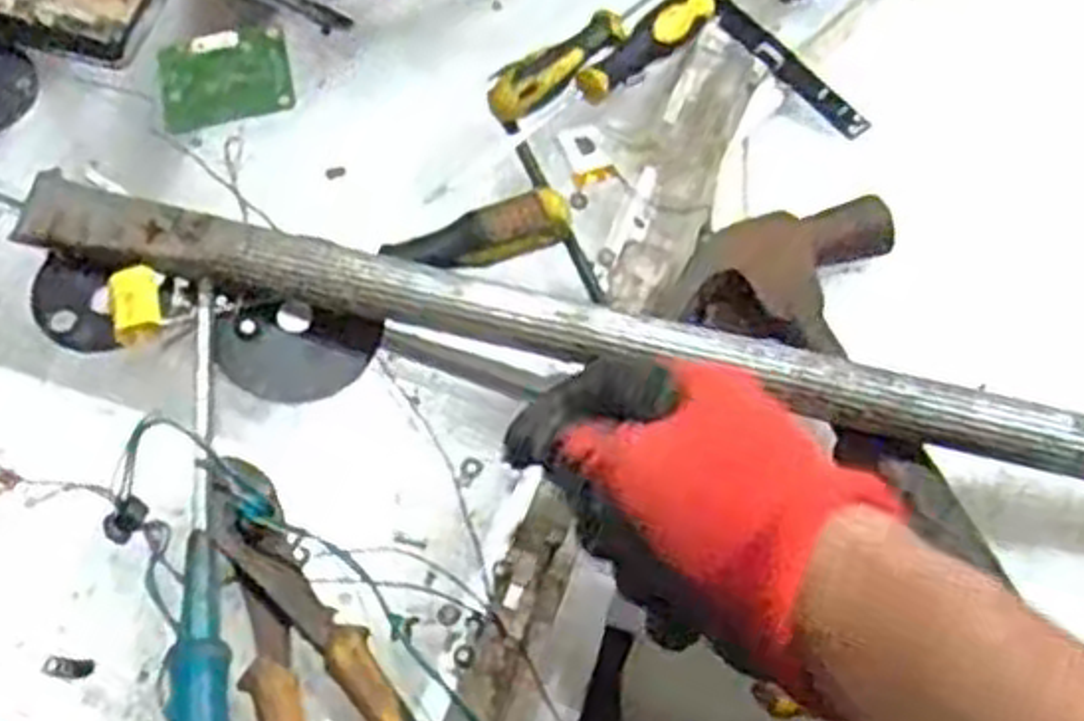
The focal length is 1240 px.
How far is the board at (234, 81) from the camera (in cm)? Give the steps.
Edge pixels: (158, 94), (290, 61)
Physical size ≈ 6.2 cm
Apparent size = √((290 − 158)² + (94 − 61)²) = 136 px
Distance = focal length × physical size / apparent size = 1240 × 6.2 / 136 = 56.5 cm
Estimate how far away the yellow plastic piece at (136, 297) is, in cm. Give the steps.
Edge pixels: (134, 265), (134, 336)
Physical size ≈ 2.9 cm
Apparent size = 336 − 265 = 71 px
Distance = focal length × physical size / apparent size = 1240 × 2.9 / 71 = 50.6 cm
